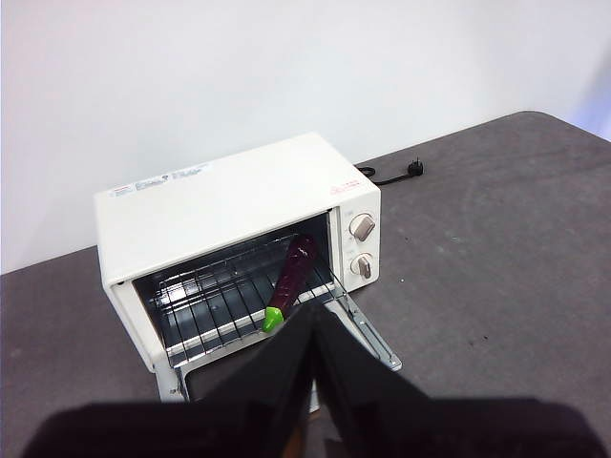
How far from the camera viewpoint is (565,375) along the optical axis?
0.570 meters

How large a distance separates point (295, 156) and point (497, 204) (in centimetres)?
44.5

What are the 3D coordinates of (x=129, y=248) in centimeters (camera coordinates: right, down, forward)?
(-22.0, 2.2, 52.1)

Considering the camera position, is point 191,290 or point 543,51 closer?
point 191,290

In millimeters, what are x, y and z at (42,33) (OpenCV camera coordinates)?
(-404, -293, 648)

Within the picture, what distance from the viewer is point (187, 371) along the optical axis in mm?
580

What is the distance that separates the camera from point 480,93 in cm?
107.0

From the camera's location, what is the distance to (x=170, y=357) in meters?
0.590

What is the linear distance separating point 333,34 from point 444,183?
37.9 cm

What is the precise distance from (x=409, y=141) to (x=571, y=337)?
0.595 m

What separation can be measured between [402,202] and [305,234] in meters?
0.318

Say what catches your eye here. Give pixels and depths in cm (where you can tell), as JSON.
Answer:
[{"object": "wire rack", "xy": [216, 305]}, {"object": "eggplant", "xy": [291, 281], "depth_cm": 59.6}, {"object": "oven", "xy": [240, 239], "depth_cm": 52.1}, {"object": "counter", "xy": [497, 248], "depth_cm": 76.5}]

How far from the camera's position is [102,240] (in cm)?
53.7

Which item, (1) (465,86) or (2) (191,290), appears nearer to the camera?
(2) (191,290)

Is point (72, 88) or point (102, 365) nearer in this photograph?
point (102, 365)

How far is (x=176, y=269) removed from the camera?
701 mm

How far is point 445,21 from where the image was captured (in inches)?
35.92

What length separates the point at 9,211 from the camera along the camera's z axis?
768 millimetres
